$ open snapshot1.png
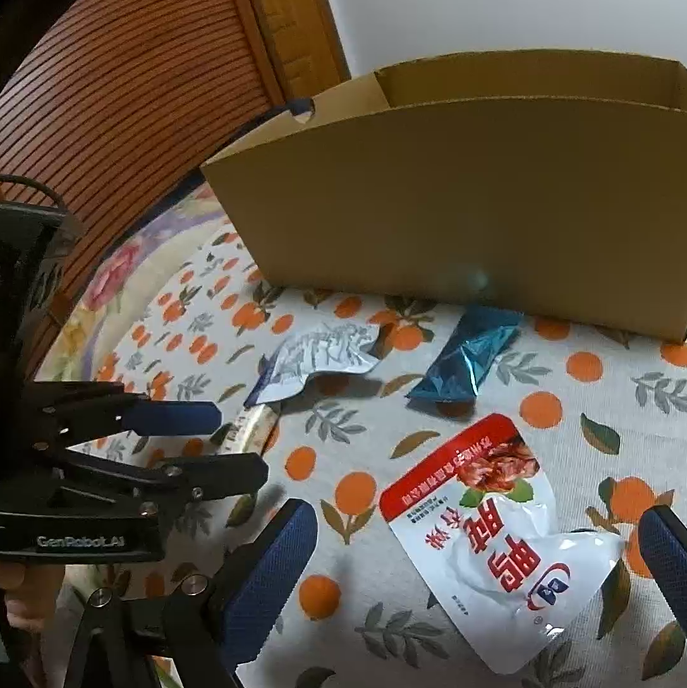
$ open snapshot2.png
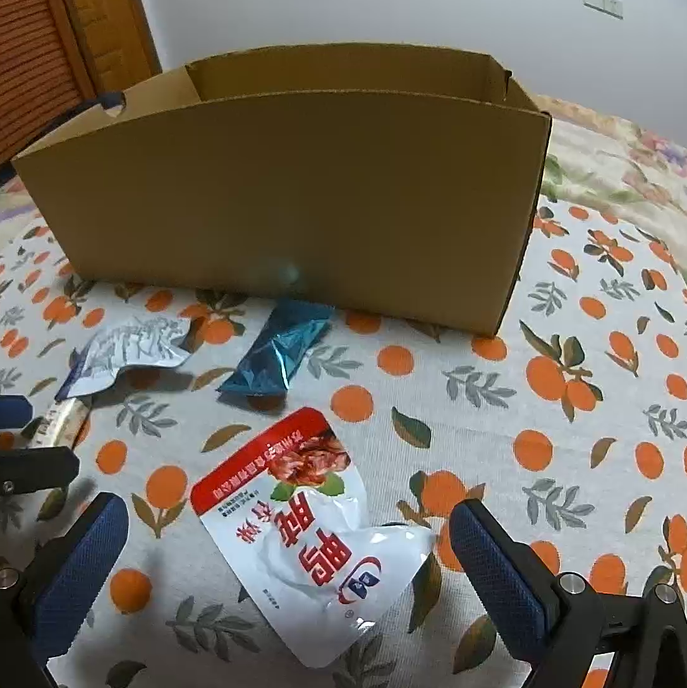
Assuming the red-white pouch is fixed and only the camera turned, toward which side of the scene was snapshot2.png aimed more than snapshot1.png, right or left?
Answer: Right.
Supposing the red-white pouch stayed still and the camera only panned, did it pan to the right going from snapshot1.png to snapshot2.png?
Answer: Yes.
